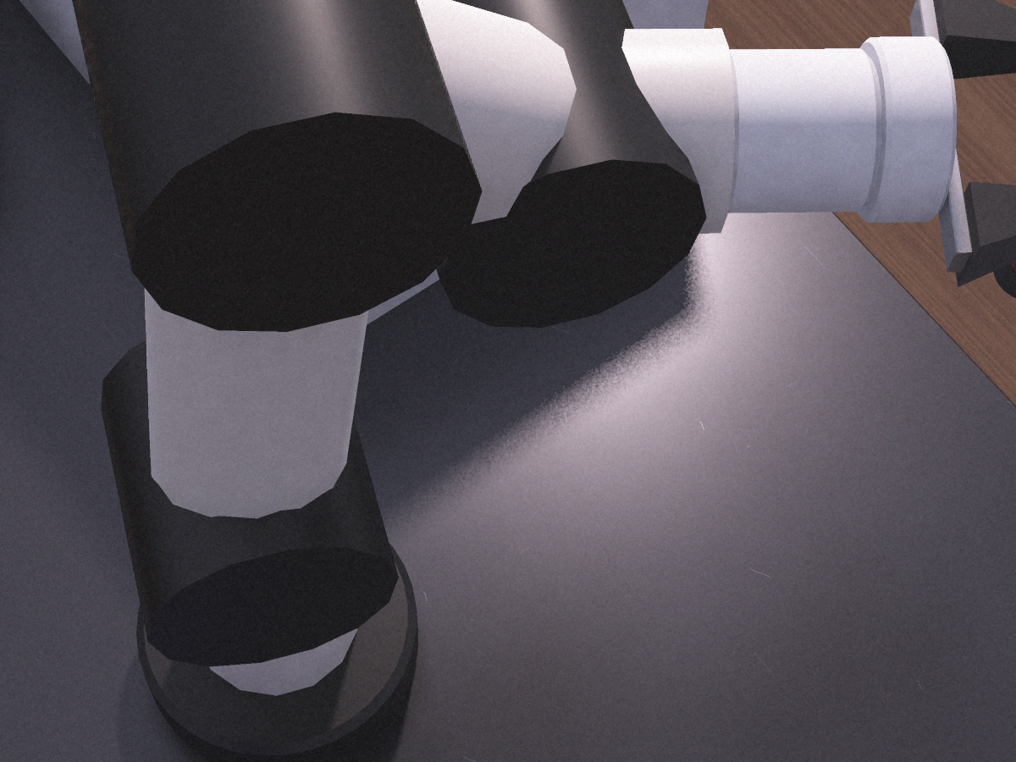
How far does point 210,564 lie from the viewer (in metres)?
0.68

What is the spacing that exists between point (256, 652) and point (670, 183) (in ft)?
0.87

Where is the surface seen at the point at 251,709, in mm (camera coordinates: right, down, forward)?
(-117, 150, 841)

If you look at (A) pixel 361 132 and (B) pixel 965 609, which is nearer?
(A) pixel 361 132

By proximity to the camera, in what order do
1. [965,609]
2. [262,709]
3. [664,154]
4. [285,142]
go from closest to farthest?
1. [285,142]
2. [664,154]
3. [262,709]
4. [965,609]

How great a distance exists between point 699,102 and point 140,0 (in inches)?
8.89

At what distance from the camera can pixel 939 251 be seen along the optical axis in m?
1.95

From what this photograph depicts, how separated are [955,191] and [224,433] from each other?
28.0 cm

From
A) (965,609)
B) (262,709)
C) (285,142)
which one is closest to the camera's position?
(285,142)

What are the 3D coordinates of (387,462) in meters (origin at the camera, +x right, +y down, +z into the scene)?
(-0.062, 0.042, 0.945)

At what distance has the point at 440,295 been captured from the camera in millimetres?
997

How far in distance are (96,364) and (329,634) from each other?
11.03 inches

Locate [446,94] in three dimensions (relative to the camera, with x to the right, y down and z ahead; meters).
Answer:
(-0.017, -0.081, 0.520)

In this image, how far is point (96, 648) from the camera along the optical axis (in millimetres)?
892

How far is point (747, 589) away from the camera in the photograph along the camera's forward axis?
91.2cm

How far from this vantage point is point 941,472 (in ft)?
3.11

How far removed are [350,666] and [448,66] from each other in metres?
0.37

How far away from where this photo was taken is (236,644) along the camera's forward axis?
0.74 metres

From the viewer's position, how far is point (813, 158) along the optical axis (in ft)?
2.19

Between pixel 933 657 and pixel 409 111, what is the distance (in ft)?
1.68

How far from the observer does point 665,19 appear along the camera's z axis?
0.96m

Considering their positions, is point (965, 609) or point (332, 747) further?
point (965, 609)

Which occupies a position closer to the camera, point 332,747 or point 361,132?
point 361,132
